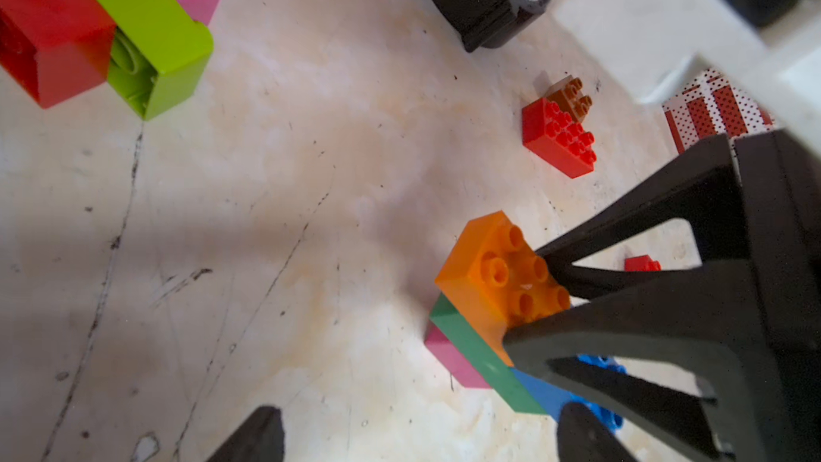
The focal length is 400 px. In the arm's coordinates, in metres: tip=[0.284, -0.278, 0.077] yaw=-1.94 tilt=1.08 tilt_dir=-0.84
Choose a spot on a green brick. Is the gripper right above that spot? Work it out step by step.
Green brick: at (446, 317)
Going straight down, the gripper lands at: (296, 416)
Gap right in the picture ≈ 0.047 m
Gap up in the picture ≈ 0.033 m
Picture right, in the arm's axes = (cos(yaw), sin(yaw)) = (cos(-1.94), sin(-1.94)) = (-0.361, -0.933)
Picture up, in the arm's axes = (-sin(yaw), cos(yaw)) = (0.933, -0.361)
Move = gap right × picture right + gap up × picture up = 0.047 × (-0.361, -0.933) + 0.033 × (0.933, -0.361) = (0.014, -0.056) m
Goal = tip + move = (0.284, -0.278) + (0.014, -0.056) = (0.298, -0.334) m
Distance to move = √(0.014² + (-0.056)²) = 0.058 m
Lined up (within 0.02 m)? 0.058 ≥ 0.02, so no
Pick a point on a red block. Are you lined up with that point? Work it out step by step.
Red block: at (557, 138)
Going straight down, the gripper lands at: (296, 416)
Gap right in the picture ≈ 0.165 m
Gap up in the picture ≈ 0.164 m
Picture right, in the arm's axes = (cos(yaw), sin(yaw)) = (cos(-1.94), sin(-1.94)) = (-0.361, -0.933)
Picture up, in the arm's axes = (-sin(yaw), cos(yaw)) = (0.933, -0.361)
Move = gap right × picture right + gap up × picture up = 0.165 × (-0.361, -0.933) + 0.164 × (0.933, -0.361) = (0.093, -0.213) m
Goal = tip + move = (0.284, -0.278) + (0.093, -0.213) = (0.377, -0.491) m
Distance to move = √(0.093² + (-0.213)²) = 0.232 m
Lined up (within 0.02 m)? 0.232 ≥ 0.02, so no
